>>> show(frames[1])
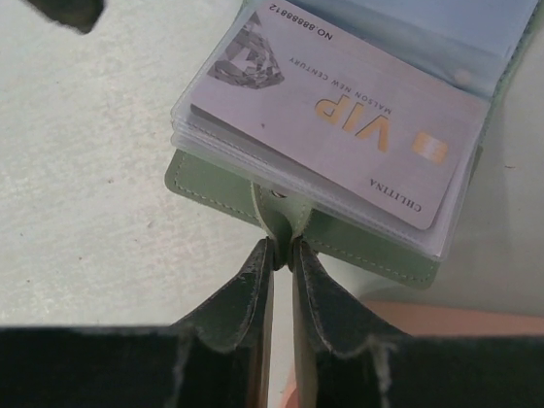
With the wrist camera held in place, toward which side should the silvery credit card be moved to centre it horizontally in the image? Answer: Left.
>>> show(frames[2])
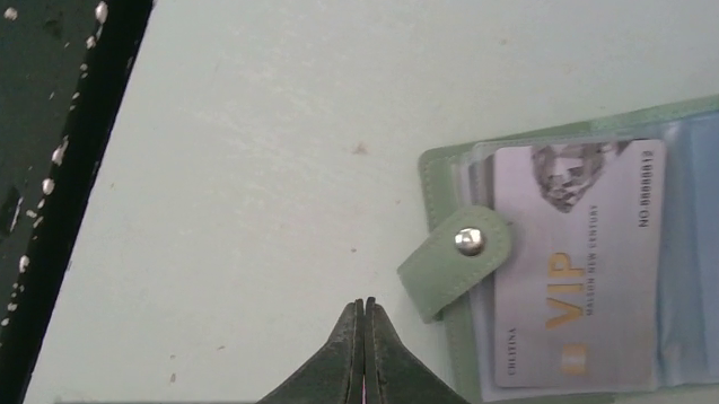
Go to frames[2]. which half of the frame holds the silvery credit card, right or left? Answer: Right.
